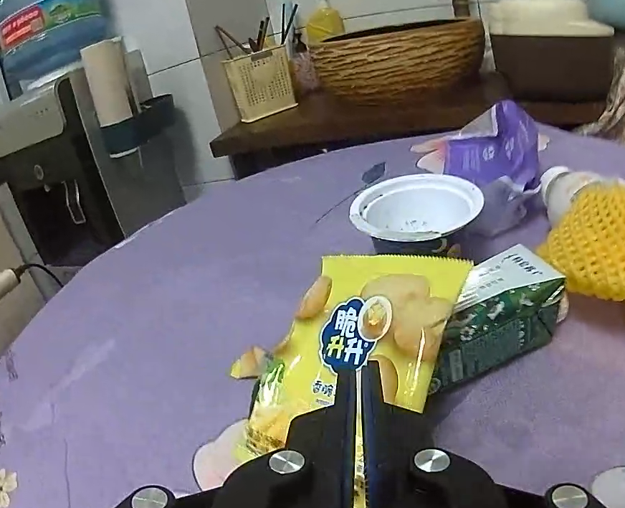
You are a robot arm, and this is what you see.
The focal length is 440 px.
[request] More than 12 centimetres between the camera and the yellow chip bag @ (365, 335)? (yes/no)
[reply] yes
[request] How far is it from the empty white cup @ (415, 213) over to the point at (191, 323)? (Unit: cm)
[reply] 19.5
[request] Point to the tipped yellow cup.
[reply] not in the image
[request] nearer the camera? the point at (421, 108) or the green drink carton
[reply] green drink carton
